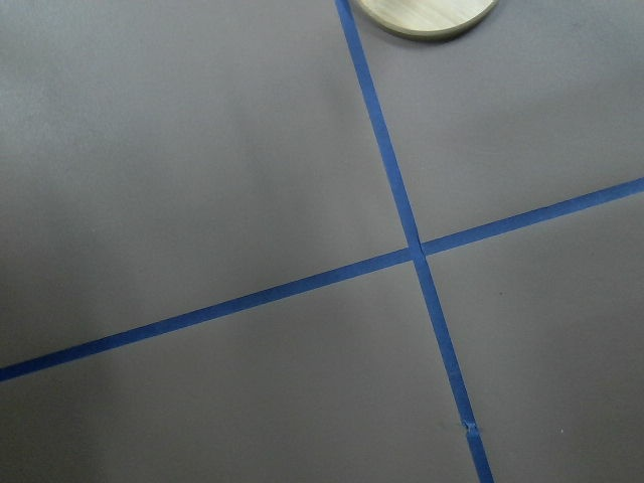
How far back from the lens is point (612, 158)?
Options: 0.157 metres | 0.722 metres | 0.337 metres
0.337 metres
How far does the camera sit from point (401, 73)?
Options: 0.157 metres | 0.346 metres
0.346 metres
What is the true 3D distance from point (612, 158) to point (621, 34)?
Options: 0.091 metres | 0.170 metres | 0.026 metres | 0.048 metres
0.091 metres
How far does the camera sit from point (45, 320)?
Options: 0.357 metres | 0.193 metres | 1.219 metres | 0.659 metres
0.357 metres
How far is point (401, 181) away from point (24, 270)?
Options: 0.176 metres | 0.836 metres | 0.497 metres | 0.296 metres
0.296 metres
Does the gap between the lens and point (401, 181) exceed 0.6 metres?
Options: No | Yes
No
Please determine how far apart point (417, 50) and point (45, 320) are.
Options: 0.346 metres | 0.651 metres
0.346 metres
